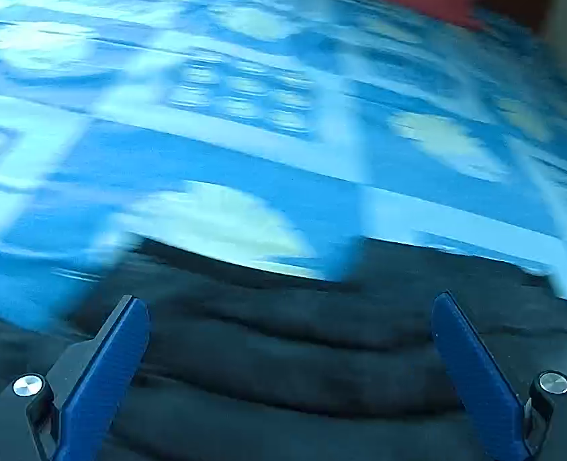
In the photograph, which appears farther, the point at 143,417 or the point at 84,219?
the point at 84,219

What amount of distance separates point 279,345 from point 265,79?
1.041 feet

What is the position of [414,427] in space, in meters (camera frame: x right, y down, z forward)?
(0.069, 0.106, 0.193)

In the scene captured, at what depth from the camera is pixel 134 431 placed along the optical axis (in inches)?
6.28

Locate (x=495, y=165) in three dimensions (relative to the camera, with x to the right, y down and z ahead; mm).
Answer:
(260, -74, 452)

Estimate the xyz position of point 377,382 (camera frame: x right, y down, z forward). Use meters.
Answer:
(0.050, 0.082, 0.207)

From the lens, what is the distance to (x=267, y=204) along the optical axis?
305mm

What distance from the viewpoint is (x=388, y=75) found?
21.46 inches

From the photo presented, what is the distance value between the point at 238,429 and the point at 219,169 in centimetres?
20.0

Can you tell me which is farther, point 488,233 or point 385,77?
point 385,77

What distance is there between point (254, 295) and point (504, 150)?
1.410 ft

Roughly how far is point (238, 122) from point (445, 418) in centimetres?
29.4

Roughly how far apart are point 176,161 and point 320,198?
11.7cm

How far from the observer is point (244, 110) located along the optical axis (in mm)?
381

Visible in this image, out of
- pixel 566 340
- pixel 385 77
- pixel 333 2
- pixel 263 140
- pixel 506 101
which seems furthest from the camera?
pixel 333 2

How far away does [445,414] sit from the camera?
0.659 feet

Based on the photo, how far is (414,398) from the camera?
0.671 ft

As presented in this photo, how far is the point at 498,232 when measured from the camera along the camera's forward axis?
36.3cm

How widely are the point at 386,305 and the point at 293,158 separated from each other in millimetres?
157

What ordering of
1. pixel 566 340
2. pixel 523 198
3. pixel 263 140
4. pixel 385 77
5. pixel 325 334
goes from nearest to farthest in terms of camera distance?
pixel 325 334
pixel 566 340
pixel 263 140
pixel 523 198
pixel 385 77

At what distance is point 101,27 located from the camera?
1.407 feet

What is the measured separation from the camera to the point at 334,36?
601mm

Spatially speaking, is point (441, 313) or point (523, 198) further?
point (523, 198)
